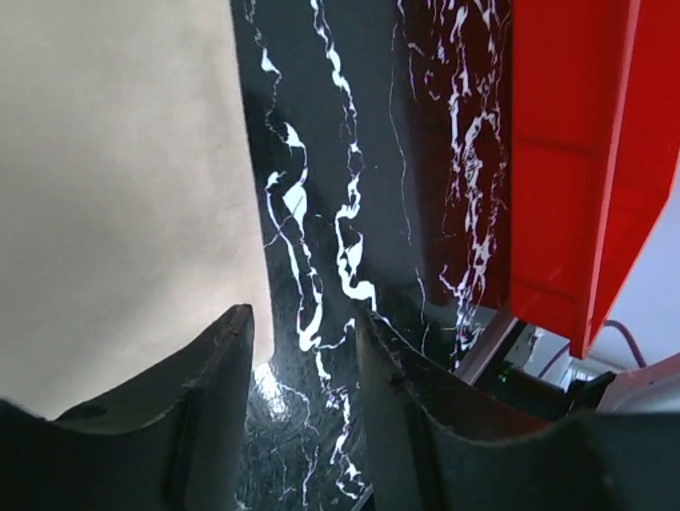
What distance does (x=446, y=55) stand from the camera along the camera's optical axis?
0.304 metres

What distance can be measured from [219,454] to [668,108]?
0.634m

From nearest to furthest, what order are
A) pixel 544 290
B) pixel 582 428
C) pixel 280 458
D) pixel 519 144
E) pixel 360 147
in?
pixel 582 428
pixel 360 147
pixel 280 458
pixel 519 144
pixel 544 290

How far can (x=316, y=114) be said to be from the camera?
0.232 metres

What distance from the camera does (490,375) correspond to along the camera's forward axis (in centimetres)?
51.9

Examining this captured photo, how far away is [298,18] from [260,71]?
2.9 centimetres

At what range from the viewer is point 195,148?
14.6 cm

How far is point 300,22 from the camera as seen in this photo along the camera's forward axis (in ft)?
0.687

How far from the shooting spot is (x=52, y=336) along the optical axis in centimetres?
12.7

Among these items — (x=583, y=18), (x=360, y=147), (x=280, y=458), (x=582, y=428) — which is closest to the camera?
(x=582, y=428)

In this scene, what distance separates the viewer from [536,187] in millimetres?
412

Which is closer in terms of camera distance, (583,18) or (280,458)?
(280,458)

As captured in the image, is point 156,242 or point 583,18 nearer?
point 156,242

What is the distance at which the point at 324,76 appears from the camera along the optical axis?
0.753 ft

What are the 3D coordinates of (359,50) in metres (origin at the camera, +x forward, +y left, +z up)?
(0.242, -0.009, 0.096)

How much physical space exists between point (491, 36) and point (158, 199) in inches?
10.99

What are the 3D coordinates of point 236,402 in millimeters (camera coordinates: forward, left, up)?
(120, 24, -34)

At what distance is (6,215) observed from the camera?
0.375 ft

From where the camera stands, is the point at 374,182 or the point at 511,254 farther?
the point at 511,254

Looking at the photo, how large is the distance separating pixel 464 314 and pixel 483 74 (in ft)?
0.637

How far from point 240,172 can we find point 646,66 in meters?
0.559

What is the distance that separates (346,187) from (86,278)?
0.509 feet

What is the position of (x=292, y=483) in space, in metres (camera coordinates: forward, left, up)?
(0.303, 0.028, -0.134)
